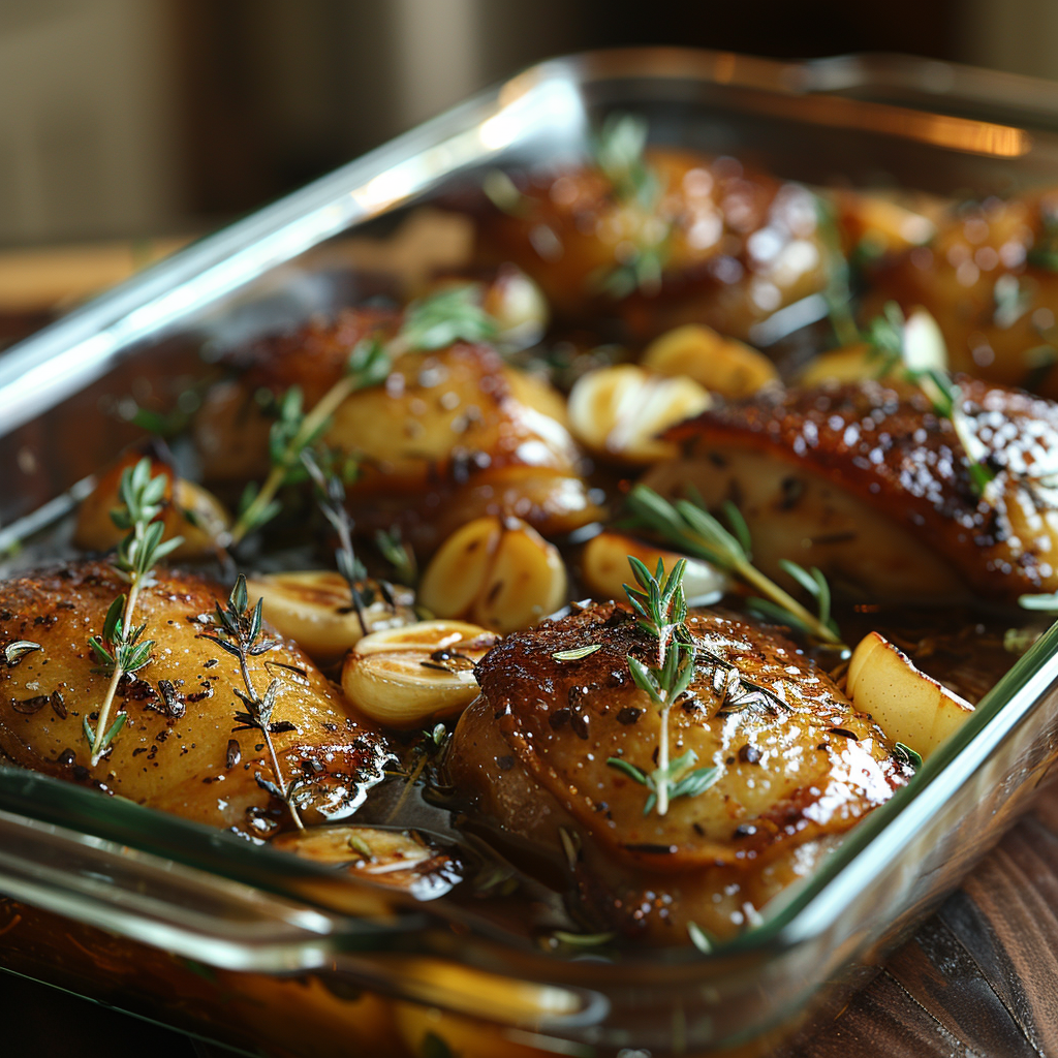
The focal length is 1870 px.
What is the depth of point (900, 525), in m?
0.463
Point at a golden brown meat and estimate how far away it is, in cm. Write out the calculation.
Pixel: (725, 730)
Opposite edges: (456, 737), (884, 800)
Span in the image = sqrt((884 - 456)^2 + (800 - 737)^2) = 433 px
Real span: about 8.9 cm
Distance from the camera = focal length * real span / span in the image = 1870 * 8.9 / 433 = 38.4 cm
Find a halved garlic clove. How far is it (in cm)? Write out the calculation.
Pixel: (324, 610)
Opposite edges: (251, 599), (413, 620)
Span in the image = sqrt((413 - 251)^2 + (620 - 599)^2) = 163 px
Real span: about 4.0 cm
Distance from the camera = focal length * real span / span in the image = 1870 * 4.0 / 163 = 45.9 cm
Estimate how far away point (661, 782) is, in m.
0.371
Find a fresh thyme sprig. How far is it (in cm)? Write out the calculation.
Pixel: (122, 611)
Opposite edges: (94, 765), (149, 460)
Span in the image = sqrt((149 - 94)^2 + (765 - 460)^2) = 310 px
Real span: about 7.1 cm
Distance from the camera = focal length * real span / span in the image = 1870 * 7.1 / 310 = 42.8 cm
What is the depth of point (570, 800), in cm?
38.2
